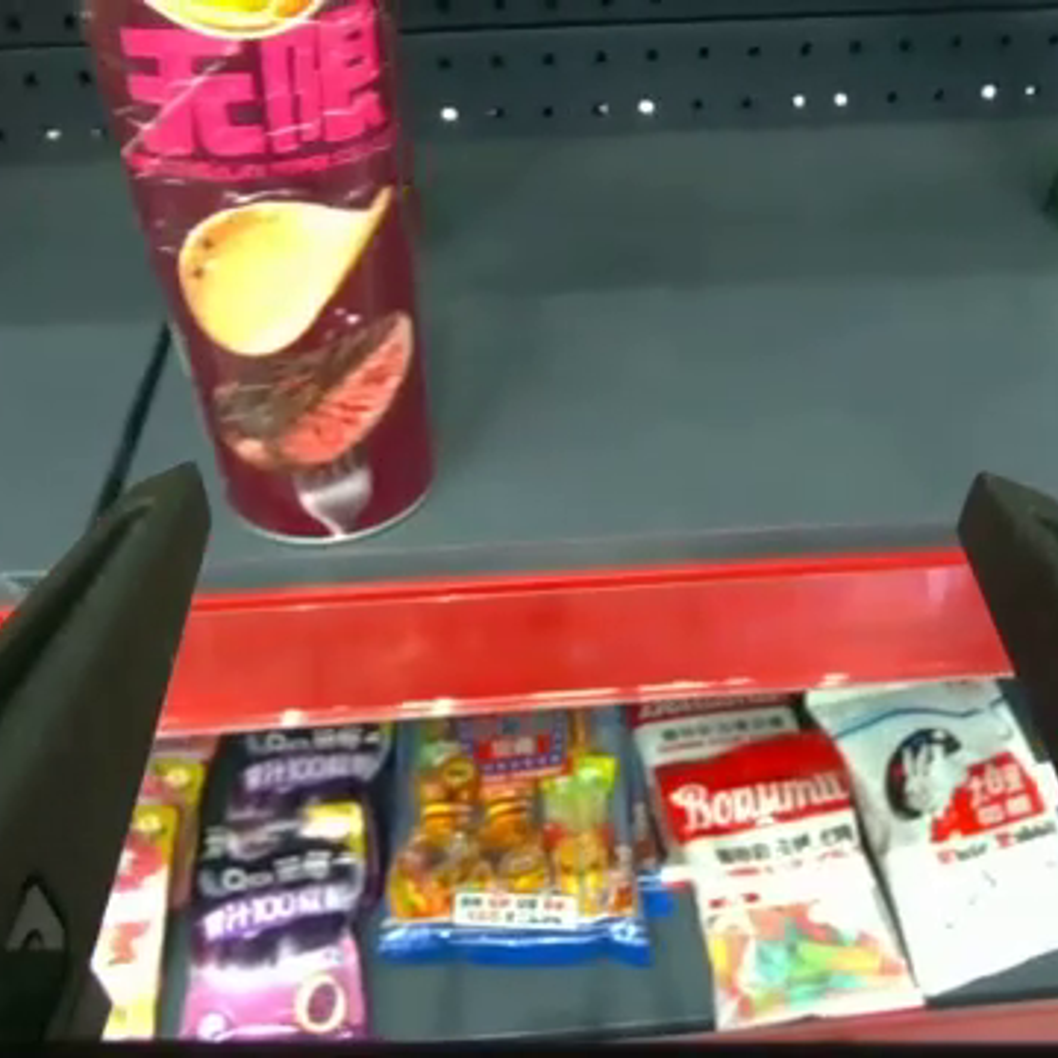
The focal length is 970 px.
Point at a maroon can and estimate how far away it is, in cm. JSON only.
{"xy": [248, 92], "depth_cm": 19.2}
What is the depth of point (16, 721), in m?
0.086
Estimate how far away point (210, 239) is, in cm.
21.5
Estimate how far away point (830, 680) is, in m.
0.282
